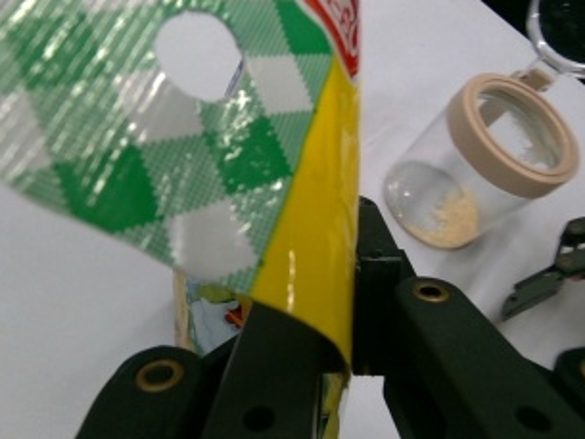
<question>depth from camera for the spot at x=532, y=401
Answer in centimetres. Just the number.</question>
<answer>5.0</answer>
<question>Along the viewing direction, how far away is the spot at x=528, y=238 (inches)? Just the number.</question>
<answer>13.0</answer>
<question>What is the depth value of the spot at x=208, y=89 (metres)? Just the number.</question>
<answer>0.299</answer>
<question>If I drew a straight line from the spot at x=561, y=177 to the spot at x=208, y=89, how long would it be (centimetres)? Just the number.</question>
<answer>23.1</answer>
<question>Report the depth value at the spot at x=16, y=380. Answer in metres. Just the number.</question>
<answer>0.183</answer>
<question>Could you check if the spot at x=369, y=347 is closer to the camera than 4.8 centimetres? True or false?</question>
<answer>false</answer>
